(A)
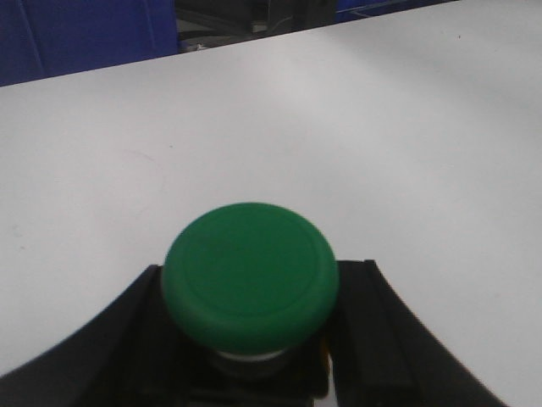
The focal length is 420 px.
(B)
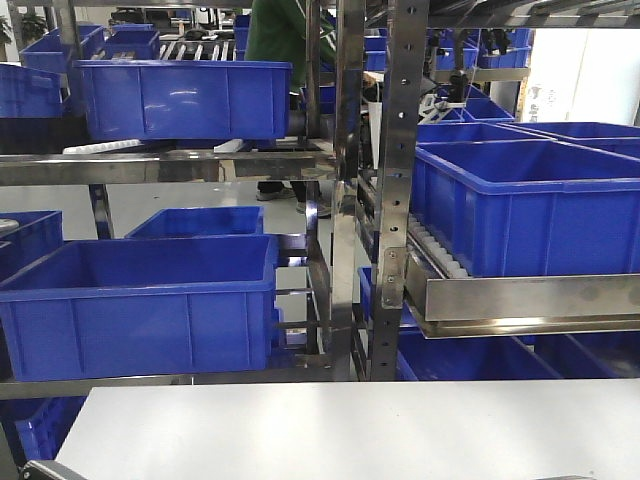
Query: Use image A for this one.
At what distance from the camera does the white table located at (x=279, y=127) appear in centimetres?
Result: 25.8
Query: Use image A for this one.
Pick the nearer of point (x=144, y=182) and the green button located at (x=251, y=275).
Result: green button located at (x=251, y=275)
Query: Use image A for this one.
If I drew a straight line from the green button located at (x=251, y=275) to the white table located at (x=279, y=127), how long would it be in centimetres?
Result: 18.3
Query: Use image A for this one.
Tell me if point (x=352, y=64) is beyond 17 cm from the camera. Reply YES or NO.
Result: YES.
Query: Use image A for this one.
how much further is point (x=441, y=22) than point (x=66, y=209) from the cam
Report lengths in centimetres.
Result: 21.2
